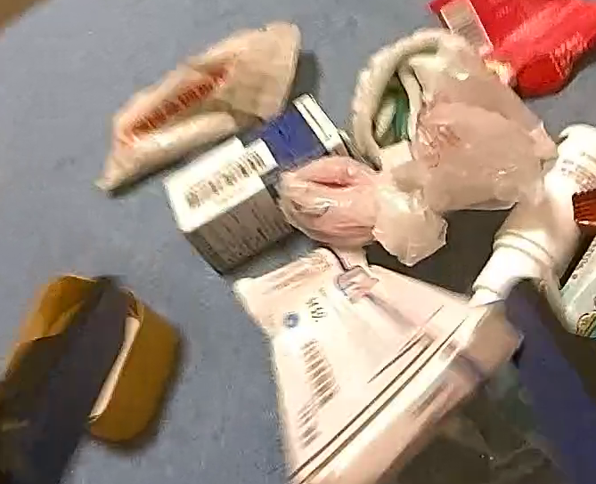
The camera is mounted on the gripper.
Prompt: Camera-to-spot at x=364, y=372 range (centimetres)?
Response: Looks like 12.2 cm.

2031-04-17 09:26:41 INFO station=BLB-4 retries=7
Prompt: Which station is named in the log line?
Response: The station is BLB-4.

Prompt: distance from camera to the crumpled plastic bag at x=462, y=149 (centimetres)?
Response: I'd estimate 17.0 cm.

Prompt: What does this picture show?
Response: A slightly blurry view of assorted packages, plastic bags and a barcoded box scattered on a blue-grey surface.

Prompt: Determine the distance from the spot at x=364, y=372 to the blue-and-white box at x=240, y=185. Report lengths in centimetres.
Response: The distance is about 12.1 cm.

Prompt: Range to the spot at x=142, y=372 (centimetres)?
Response: Close to 21.3 cm.

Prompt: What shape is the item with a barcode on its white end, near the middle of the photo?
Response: It is a rectangular box.

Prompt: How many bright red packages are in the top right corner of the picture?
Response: Just one

